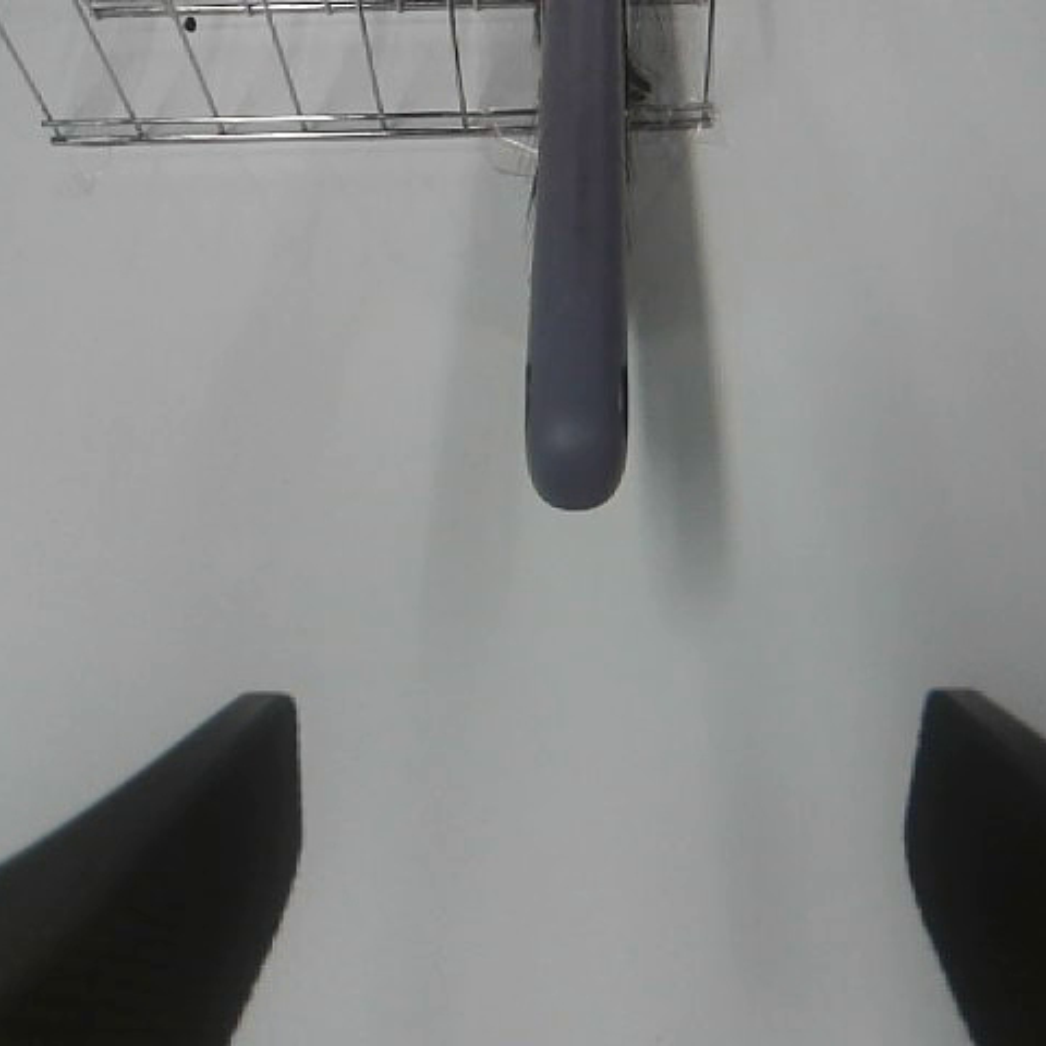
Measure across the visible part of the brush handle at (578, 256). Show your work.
True span: about 2.5 cm
Endpoints: (532, 256), (622, 256)
Span in the image = 622 - 532 = 90 px
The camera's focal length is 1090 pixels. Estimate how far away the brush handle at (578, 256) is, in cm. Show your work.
Depth = focal length * true span / span in the image = 1090 * 2.5 / 90 = 30.3 cm
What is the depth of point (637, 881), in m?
0.35
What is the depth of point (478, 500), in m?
0.41
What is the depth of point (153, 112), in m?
0.50
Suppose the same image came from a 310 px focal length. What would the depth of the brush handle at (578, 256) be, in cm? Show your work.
Depth = focal length * true span / span in the image = 310 * 2.5 / 90 = 8.6 cm
